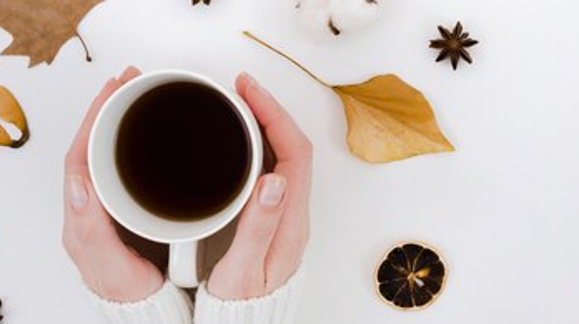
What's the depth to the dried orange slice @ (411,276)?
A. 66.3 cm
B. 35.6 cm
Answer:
A.
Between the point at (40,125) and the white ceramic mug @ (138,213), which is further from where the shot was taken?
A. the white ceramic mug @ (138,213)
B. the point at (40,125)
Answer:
B.
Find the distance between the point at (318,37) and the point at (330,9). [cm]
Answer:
2.4 cm.
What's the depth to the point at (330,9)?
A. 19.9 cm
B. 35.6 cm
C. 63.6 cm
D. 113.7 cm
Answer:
C.
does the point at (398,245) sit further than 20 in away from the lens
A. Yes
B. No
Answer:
A.
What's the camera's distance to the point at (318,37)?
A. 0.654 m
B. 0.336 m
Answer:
A.
